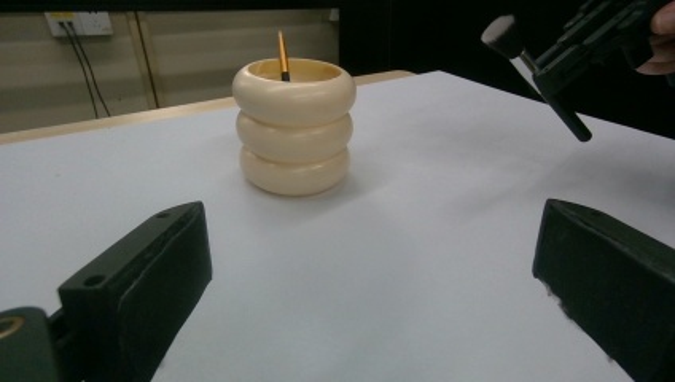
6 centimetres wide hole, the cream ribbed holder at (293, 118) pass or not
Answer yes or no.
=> no
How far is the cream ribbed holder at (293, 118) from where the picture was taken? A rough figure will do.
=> about 26 centimetres
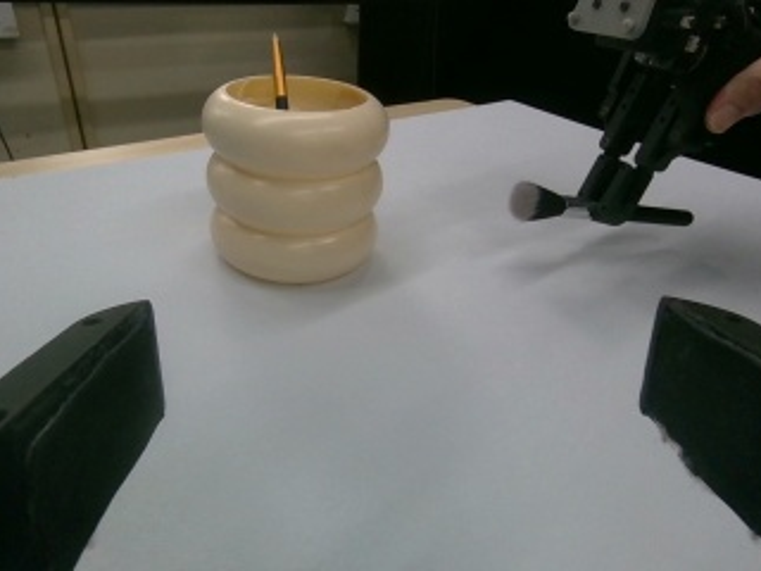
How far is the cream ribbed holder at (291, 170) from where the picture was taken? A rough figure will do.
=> about 26 centimetres
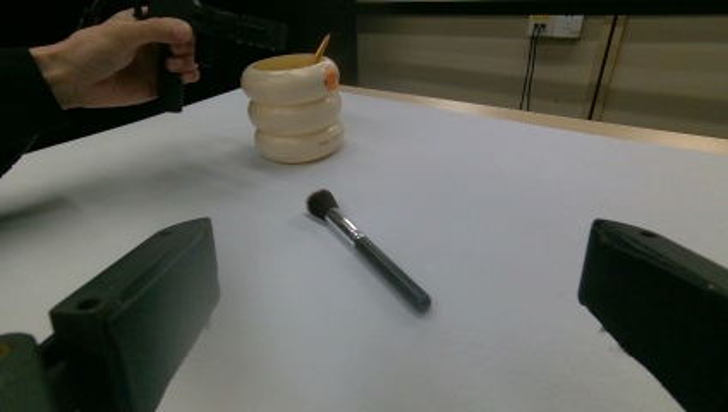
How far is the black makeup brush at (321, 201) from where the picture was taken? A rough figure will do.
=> about 31 centimetres
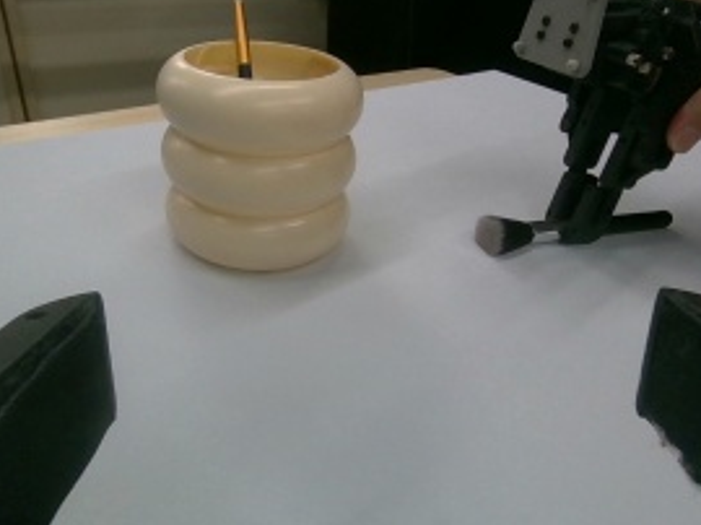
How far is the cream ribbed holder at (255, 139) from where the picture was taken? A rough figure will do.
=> about 25 centimetres
